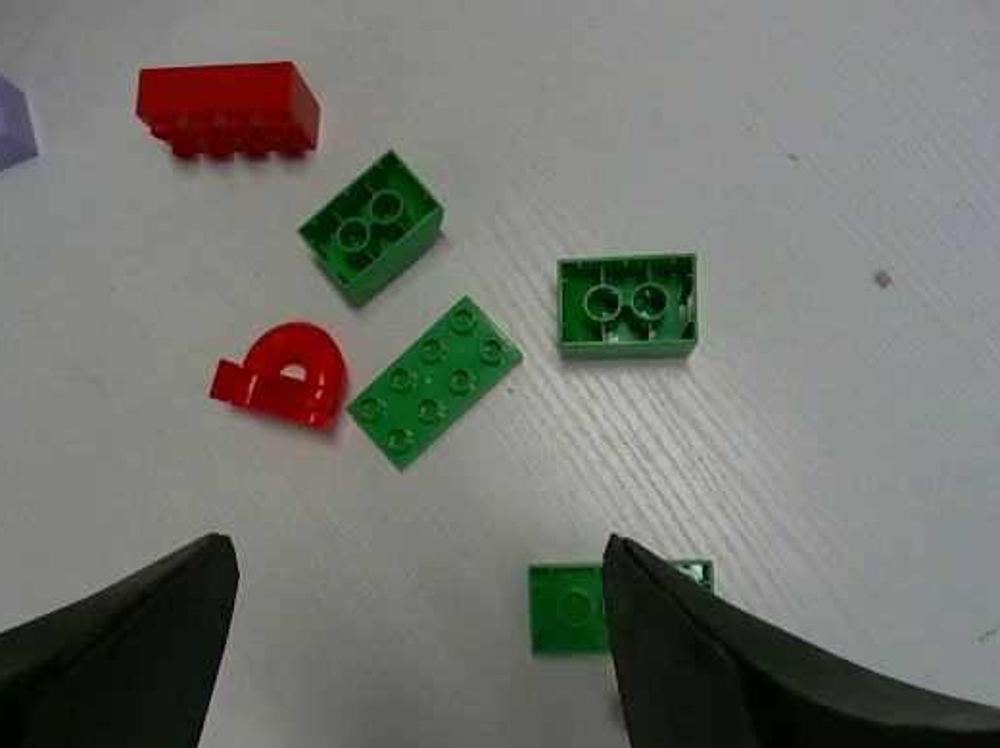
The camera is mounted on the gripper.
If this photo were rotated a quarter turn clockwise, would the red lego at (x=221, y=110) end up above or below the green lego at (x=442, y=374)?
above

Which of the green brick at (x=365, y=238) or the red lego at (x=221, y=110) survives longer if the picture is cropped upward from its bottom?
the red lego

Quick one: tapping the green lego at (x=442, y=374) to move it farther from the red lego at (x=221, y=110). right or left side, as seen in the image?
left

